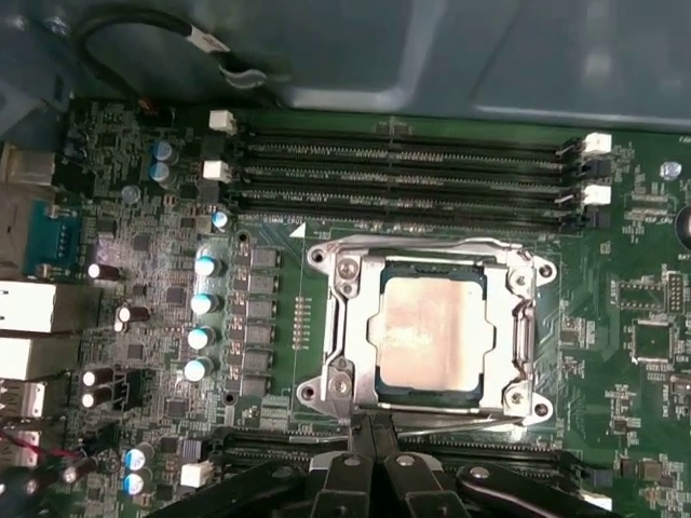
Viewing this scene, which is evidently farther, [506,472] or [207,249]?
[207,249]

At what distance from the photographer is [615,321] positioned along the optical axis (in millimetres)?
175

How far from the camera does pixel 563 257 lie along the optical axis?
177 millimetres

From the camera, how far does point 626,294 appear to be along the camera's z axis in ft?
0.576

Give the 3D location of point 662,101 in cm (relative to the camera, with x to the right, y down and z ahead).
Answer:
(12.1, -6.1, 16.1)

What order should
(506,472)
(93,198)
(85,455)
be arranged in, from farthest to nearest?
(93,198)
(85,455)
(506,472)

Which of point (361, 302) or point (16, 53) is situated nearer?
point (16, 53)

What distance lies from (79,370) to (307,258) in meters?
0.105

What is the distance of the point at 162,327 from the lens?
0.176 m

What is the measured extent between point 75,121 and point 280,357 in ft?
0.445

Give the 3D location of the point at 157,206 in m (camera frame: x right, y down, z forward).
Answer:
(-0.079, -0.024, 0.181)

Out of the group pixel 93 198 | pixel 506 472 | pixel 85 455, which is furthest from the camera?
pixel 93 198

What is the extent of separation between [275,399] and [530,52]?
6.12 inches

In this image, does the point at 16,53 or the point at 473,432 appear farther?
the point at 473,432

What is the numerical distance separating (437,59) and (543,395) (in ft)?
0.443

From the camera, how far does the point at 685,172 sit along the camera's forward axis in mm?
180

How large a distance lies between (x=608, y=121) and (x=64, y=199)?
9.12 inches

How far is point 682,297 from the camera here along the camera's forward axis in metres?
0.175

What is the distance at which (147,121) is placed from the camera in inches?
7.26

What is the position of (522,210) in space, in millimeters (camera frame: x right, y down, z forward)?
(74, -22, 177)

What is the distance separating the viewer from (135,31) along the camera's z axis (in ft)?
0.446

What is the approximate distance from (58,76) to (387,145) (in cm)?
11.9

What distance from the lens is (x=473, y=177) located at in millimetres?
178
